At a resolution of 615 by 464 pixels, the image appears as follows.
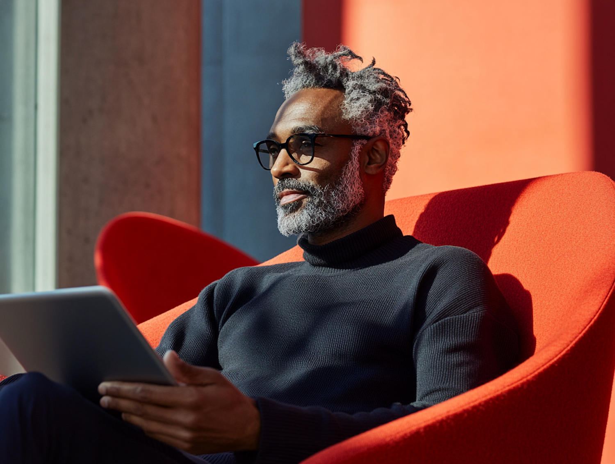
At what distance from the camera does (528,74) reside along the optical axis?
89.4 inches

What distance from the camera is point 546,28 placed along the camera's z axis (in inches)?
88.6

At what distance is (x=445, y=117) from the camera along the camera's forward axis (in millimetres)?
2438

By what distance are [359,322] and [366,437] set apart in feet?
1.42

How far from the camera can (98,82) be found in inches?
133

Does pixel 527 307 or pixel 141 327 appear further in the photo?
pixel 141 327

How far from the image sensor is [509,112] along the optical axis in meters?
2.30

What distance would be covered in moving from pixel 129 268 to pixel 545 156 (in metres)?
1.55

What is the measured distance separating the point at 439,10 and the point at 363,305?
1.65 m

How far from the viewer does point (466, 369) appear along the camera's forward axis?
98 cm

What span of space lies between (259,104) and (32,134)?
7.86 ft

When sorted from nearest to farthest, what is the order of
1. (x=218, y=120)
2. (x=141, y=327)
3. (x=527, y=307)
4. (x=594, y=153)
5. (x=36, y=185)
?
1. (x=527, y=307)
2. (x=141, y=327)
3. (x=594, y=153)
4. (x=36, y=185)
5. (x=218, y=120)

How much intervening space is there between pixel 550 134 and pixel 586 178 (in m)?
1.00

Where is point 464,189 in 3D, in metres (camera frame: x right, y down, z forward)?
(0.37, -0.10, 1.51)

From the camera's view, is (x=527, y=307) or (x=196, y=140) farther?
(x=196, y=140)

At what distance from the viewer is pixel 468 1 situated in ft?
7.93

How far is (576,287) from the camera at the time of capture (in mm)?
1088

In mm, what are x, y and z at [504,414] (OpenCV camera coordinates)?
(251, 233, 824)

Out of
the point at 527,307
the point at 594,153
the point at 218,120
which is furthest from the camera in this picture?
the point at 218,120

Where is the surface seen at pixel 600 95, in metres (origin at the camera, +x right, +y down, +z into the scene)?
(0.97, -0.45, 2.14)

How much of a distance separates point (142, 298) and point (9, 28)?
1.56 metres

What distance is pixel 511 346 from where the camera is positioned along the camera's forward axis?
1.11 metres

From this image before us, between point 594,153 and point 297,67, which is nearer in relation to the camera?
point 297,67
